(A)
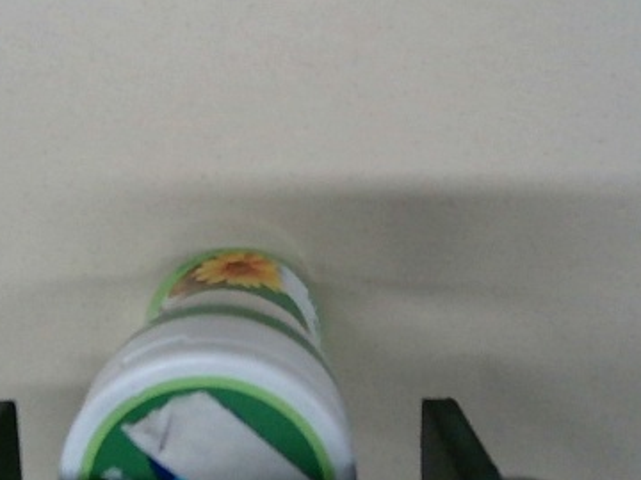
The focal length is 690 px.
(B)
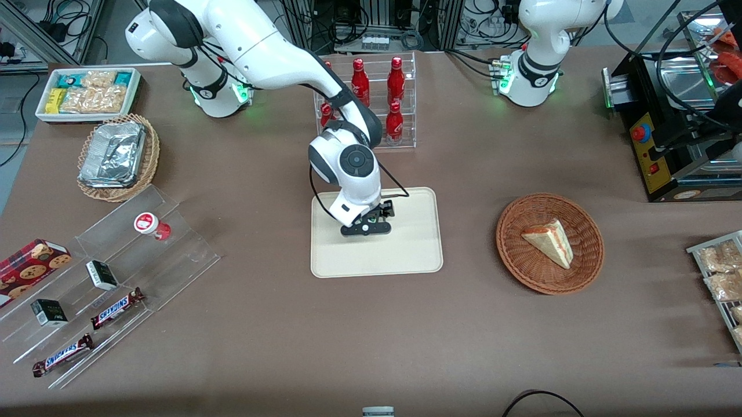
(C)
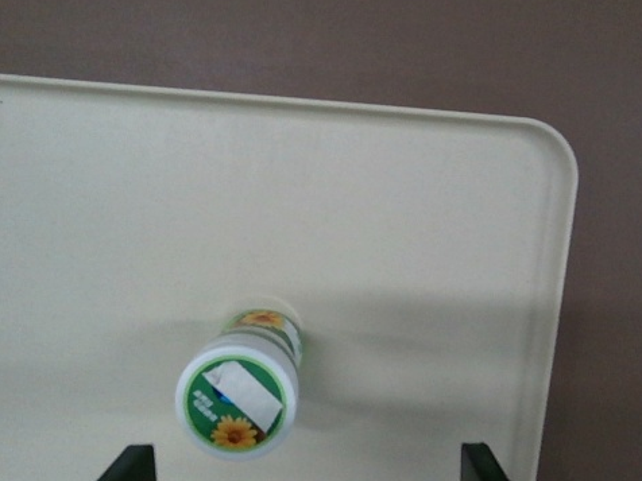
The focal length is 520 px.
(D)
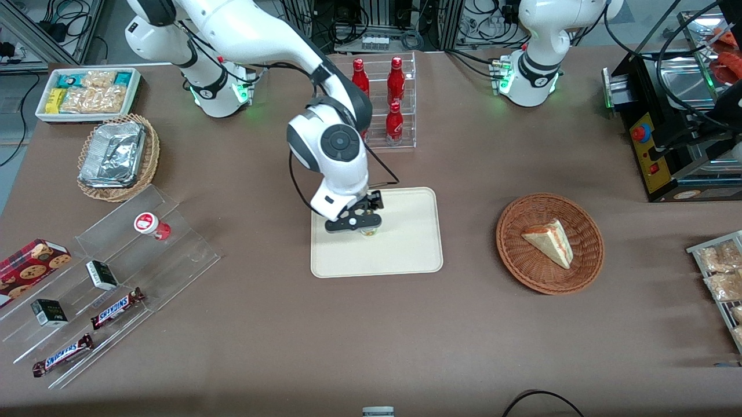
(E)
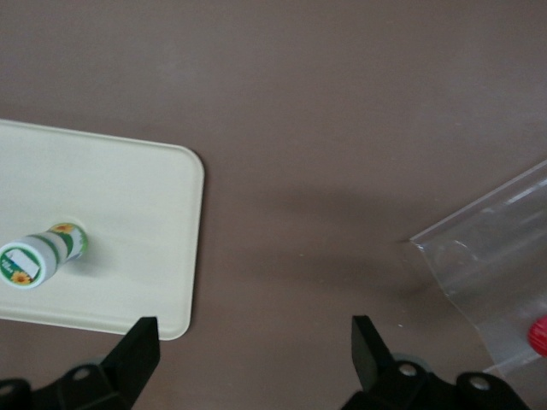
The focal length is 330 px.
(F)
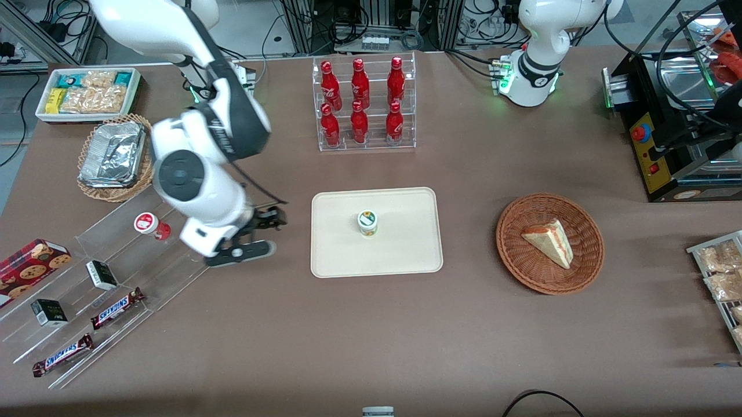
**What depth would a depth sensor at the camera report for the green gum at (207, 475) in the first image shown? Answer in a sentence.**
Its depth is about 12.0 cm.

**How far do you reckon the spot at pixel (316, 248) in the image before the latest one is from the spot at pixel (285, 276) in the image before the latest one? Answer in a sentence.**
They're about 5.6 cm apart.

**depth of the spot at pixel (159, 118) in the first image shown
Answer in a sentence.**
I'd say 19.1 cm.

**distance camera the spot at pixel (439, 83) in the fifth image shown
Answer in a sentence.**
The spot at pixel (439, 83) in the fifth image shown sits about 38.3 cm away.

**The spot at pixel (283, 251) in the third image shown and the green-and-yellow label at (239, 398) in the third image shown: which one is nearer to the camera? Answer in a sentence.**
The nearer one is the green-and-yellow label at (239, 398) in the third image shown.

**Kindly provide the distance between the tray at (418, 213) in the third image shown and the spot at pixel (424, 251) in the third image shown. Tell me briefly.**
Somewhere around 2.2 cm.

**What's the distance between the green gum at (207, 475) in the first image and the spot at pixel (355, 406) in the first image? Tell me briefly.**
~9.9 cm

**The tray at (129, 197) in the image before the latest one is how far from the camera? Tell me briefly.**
About 41.3 cm from the camera.

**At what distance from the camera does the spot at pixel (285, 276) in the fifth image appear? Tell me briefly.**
Close to 43.9 cm.

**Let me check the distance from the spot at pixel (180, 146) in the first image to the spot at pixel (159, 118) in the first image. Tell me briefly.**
Looks like 1.0 cm.

